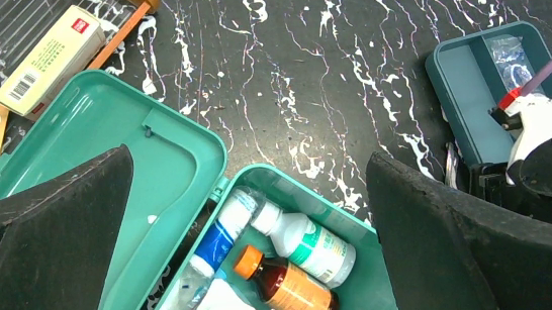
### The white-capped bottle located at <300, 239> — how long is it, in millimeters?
Maybe 99 millimeters.

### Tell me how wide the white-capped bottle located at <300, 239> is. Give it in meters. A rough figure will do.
0.04 meters, roughly.

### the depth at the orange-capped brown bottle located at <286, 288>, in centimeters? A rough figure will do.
Its depth is about 35 centimeters.

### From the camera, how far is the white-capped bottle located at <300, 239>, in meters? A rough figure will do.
Estimated at 0.36 meters.

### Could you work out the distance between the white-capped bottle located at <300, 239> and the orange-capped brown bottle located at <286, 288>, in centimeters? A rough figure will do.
Straight line: 4 centimeters.

